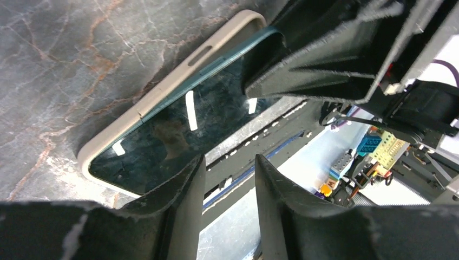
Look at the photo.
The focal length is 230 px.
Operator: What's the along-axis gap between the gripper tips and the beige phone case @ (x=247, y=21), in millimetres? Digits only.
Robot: 69
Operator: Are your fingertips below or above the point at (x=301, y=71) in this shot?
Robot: below
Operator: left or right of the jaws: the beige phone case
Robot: right
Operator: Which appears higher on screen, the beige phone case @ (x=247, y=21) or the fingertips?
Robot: the beige phone case @ (x=247, y=21)
